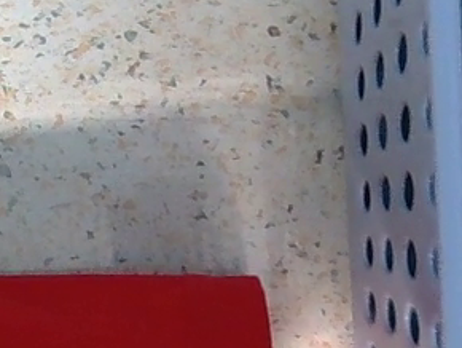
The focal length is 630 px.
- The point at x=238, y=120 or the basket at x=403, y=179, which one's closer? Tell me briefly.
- That would be the basket at x=403, y=179.
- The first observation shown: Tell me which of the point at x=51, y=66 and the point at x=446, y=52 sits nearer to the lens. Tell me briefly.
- The point at x=446, y=52 is closest.
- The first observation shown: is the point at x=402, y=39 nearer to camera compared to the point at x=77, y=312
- Yes.
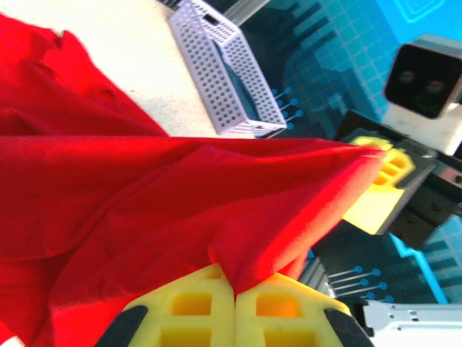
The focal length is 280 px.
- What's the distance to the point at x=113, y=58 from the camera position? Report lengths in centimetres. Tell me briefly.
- Estimated at 45.7 cm.
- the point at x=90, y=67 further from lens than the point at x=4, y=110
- Yes.
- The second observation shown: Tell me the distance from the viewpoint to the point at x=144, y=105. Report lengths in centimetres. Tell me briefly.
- 46.9 cm, roughly.
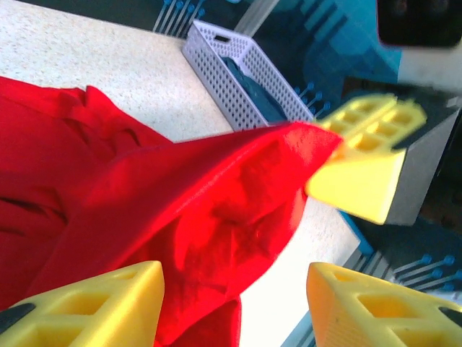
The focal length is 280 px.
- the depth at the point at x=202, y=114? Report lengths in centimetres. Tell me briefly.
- Looks like 61.6 cm.
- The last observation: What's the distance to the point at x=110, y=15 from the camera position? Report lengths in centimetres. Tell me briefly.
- Around 59.9 cm.
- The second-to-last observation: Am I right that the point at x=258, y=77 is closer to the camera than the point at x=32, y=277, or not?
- No.
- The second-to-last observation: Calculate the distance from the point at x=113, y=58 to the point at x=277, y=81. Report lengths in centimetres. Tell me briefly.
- The distance is about 47.5 cm.
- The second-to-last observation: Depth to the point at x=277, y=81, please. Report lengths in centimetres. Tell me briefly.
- It's about 79.6 cm away.
